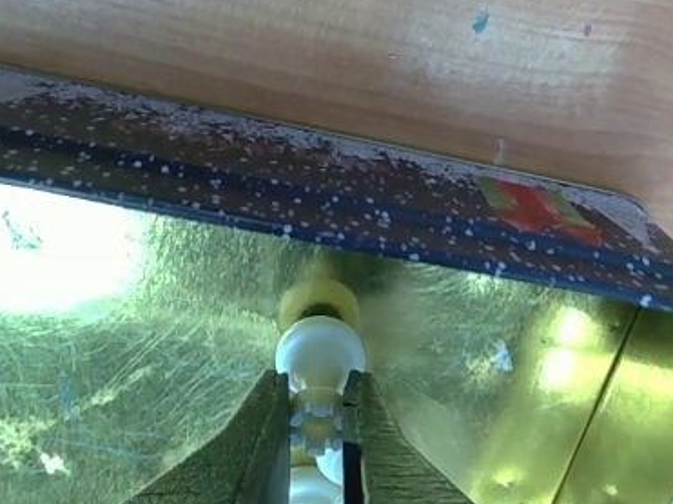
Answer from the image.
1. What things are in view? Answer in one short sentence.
There is a scratched shiny gold surface, a speckled dark strip with a red mark, a wood-grain surface, and a pale round-topped object between two dark gripper jaws.
2. I'd like to know which is nearer the camera: pixel (405,379) or pixel (474,28). Tell me briefly.
Pixel (474,28), it seems.
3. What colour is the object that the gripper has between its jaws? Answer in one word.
White
4. What's the camera's distance to pixel (120,426)? Tell me briefly.
Approximately 17.6 cm.
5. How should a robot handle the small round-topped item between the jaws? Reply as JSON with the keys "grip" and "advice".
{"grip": "gentle", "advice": "Close the jaws evenly on its sides and move slowly so the rounded shape does not slip."}
6. I'd like the distance from the camera to the spot at pixel (44,350). Tell me briefly.
Looks like 16.8 cm.
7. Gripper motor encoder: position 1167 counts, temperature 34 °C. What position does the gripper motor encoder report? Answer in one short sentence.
The encoder reports a position of 1167 counts.
